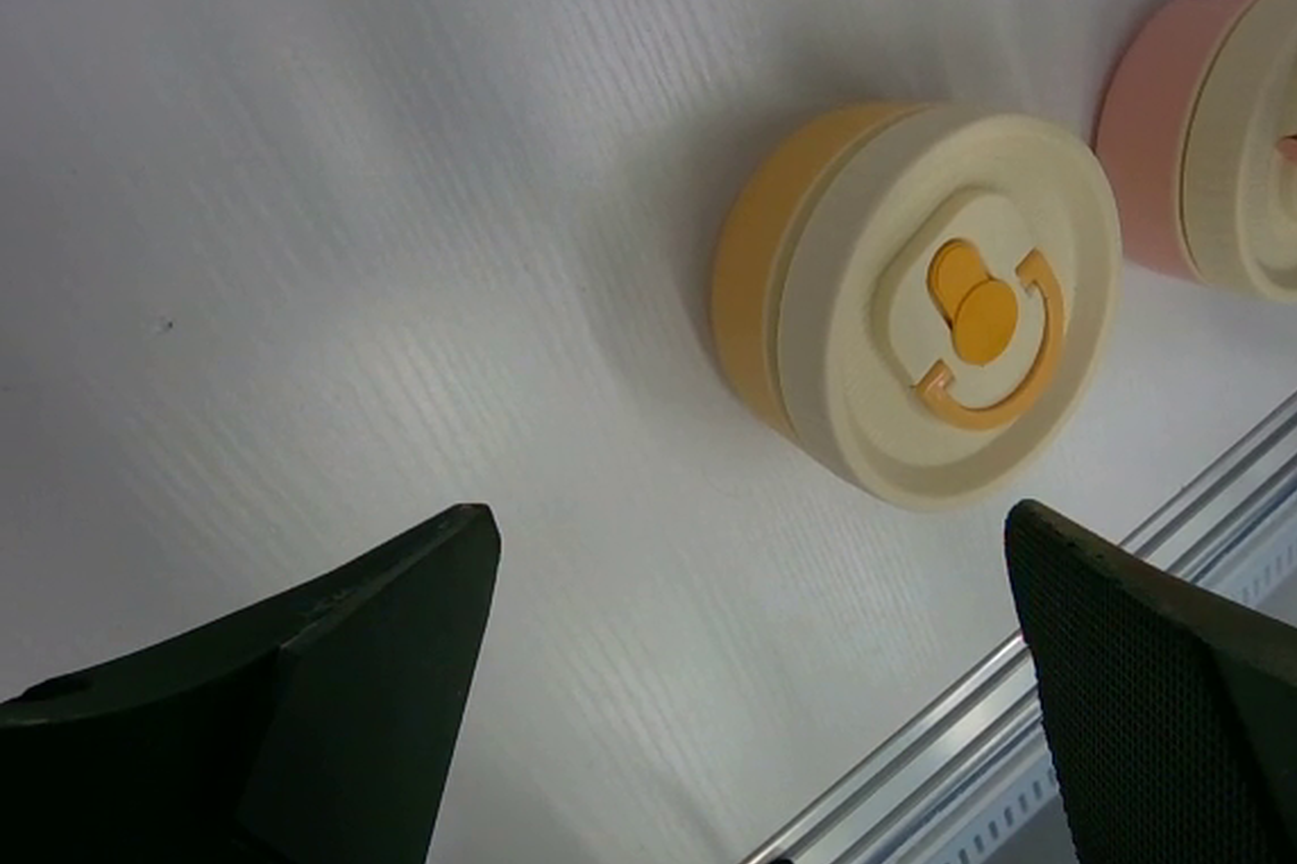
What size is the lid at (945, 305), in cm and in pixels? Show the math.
Real size ≈ 10.7 cm
Endpoints: (890, 499), (1000, 115)
Apparent size = √((1000 - 890)² + (499 - 115)²) = 399 px
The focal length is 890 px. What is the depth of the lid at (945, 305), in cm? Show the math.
Depth = focal length · real size / apparent size = 890 · 10.7 / 399 = 23.9 cm
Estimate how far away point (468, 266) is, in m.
0.235
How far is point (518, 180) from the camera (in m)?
0.235
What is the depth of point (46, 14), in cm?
17.7
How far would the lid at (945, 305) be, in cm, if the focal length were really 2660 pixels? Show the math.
Depth = focal length · real size / apparent size = 2660 · 10.7 / 399 = 71.3 cm
